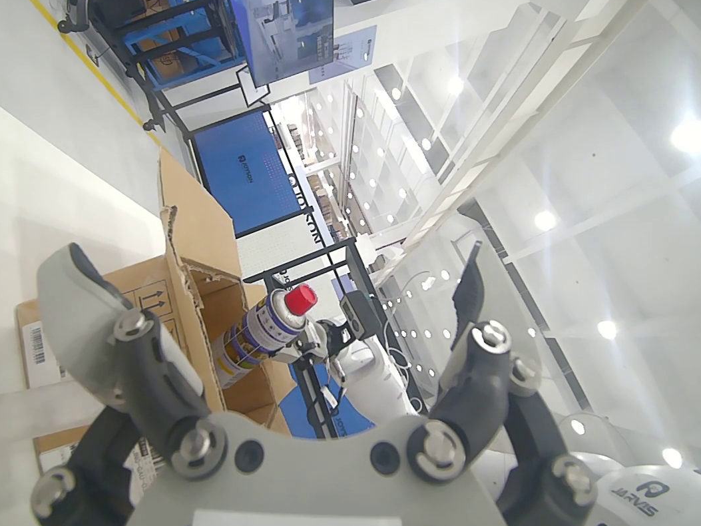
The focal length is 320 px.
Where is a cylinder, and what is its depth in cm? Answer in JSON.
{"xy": [274, 322], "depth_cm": 38.0}
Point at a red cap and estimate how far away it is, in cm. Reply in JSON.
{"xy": [301, 298], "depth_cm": 38.8}
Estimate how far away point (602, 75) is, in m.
4.093
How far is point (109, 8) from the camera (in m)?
2.090
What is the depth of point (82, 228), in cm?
44.4
